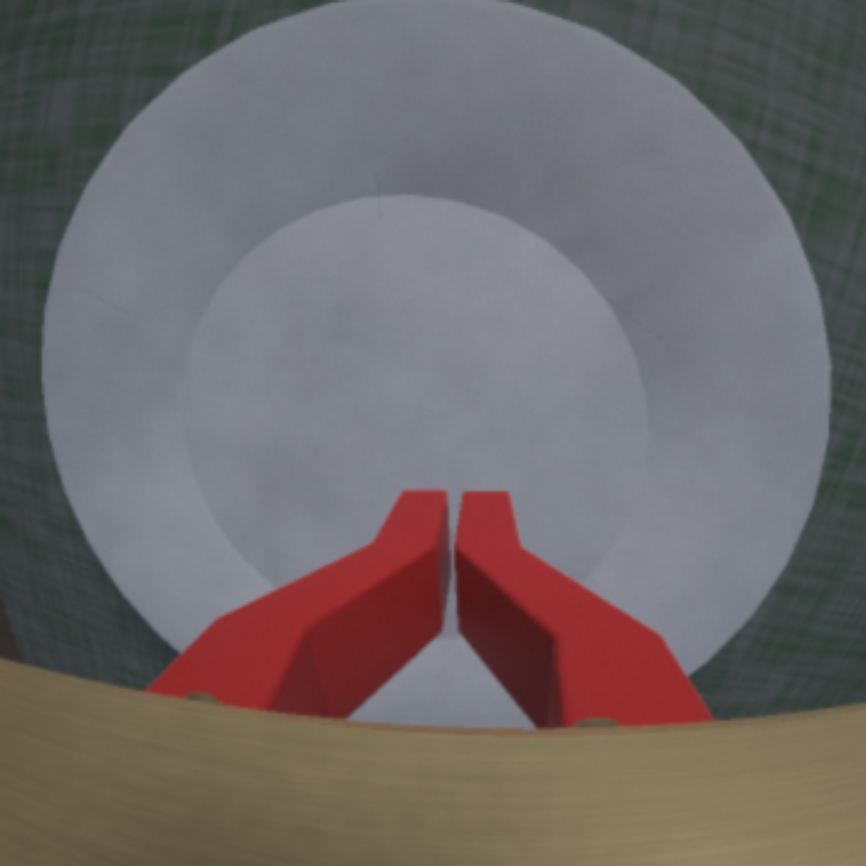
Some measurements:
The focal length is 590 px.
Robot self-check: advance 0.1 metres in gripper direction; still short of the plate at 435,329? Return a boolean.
false
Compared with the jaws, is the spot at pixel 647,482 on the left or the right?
I'd say right.
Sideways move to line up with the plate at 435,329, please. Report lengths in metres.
About 0.012 metres to the left.
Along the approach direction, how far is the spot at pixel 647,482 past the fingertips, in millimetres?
72 millimetres or so.
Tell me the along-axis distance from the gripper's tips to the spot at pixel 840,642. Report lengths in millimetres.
Looks like 73 millimetres.
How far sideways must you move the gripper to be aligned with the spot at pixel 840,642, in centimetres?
Approximately 15.2 centimetres to the right.
